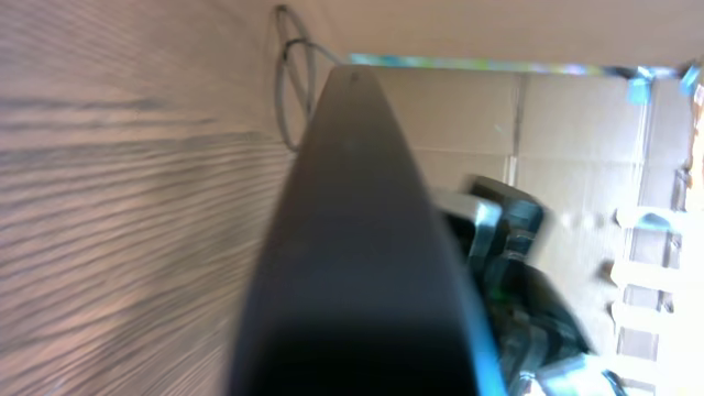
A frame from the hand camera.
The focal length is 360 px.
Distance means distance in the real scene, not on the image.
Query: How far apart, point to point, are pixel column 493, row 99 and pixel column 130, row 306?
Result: 94.7 cm
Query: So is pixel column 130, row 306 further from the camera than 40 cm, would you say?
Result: no
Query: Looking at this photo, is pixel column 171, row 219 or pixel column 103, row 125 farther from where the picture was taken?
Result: pixel column 171, row 219
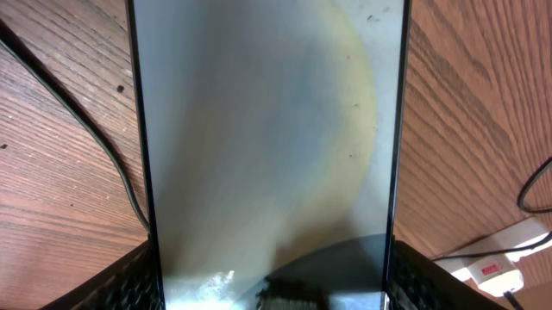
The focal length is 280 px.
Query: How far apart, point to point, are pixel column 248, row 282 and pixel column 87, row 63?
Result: 13.3 cm
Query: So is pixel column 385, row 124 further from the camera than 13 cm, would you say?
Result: no
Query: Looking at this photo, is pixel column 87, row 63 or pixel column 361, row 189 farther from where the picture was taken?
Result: pixel column 87, row 63
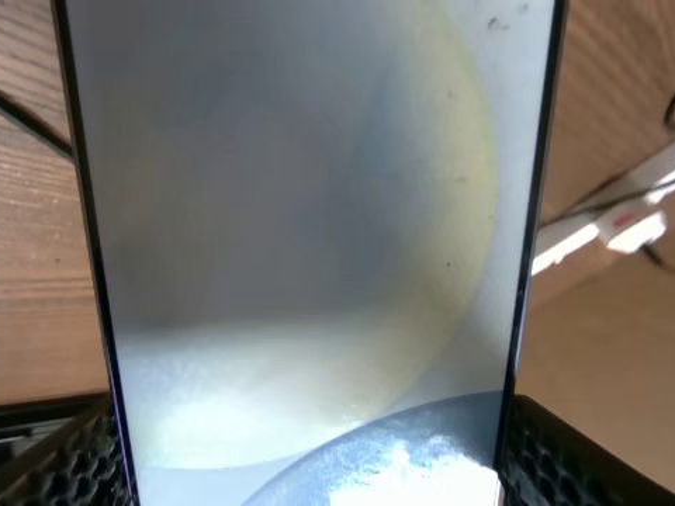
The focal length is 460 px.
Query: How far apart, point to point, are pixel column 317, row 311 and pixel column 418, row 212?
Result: 2.1 cm
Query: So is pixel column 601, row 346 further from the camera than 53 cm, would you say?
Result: yes
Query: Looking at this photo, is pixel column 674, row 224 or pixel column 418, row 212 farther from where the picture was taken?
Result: pixel column 674, row 224
